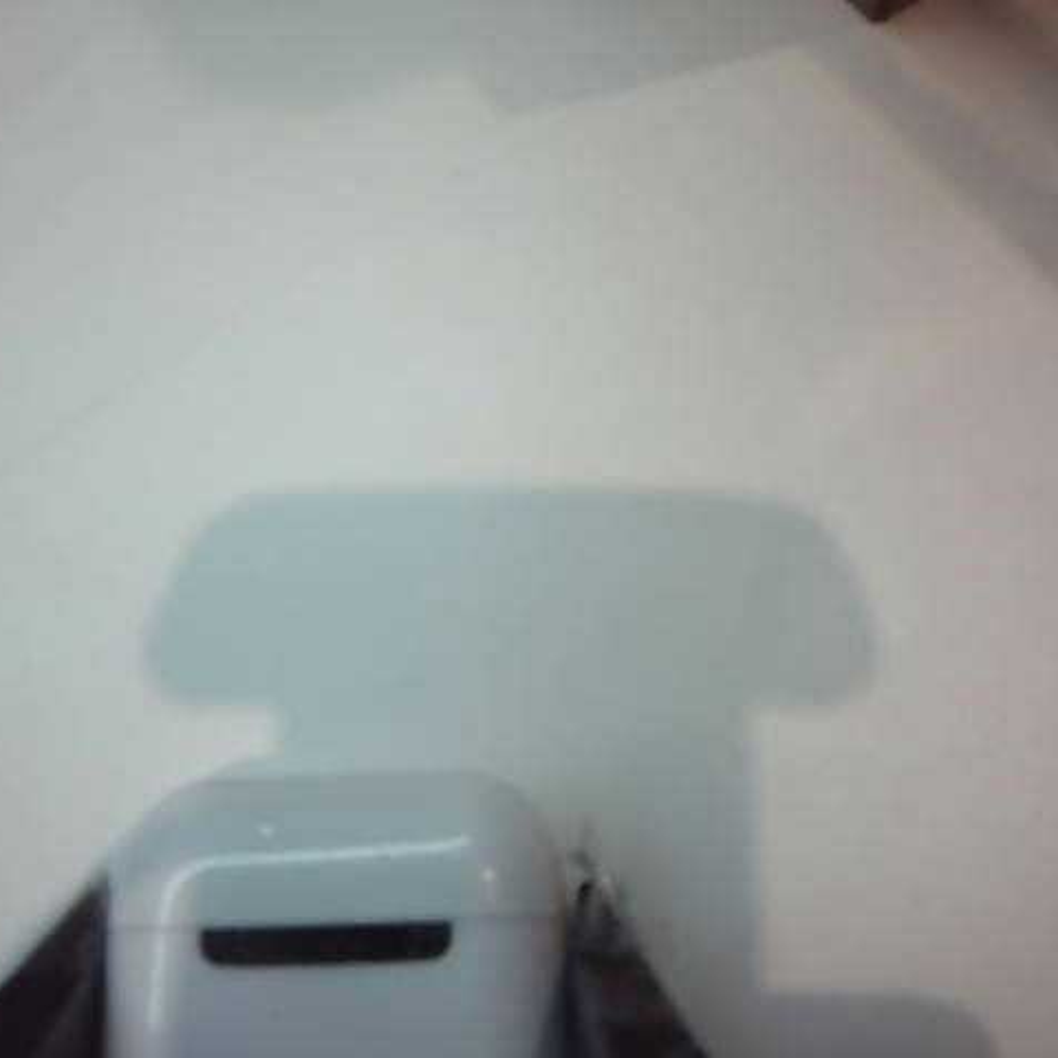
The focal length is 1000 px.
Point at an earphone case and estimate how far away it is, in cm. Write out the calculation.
Location: (333, 929)
Endpoints: (111, 914), (563, 914)
Size in the image = 563 - 111 = 452 px
Real size ≈ 3.9 cm
Distance from the camera = focal length × real size / size in the image = 1000 × 3.9 / 452 = 8.6 cm
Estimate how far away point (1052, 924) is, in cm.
10.8
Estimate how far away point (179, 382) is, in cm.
12.9
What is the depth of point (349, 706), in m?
0.12
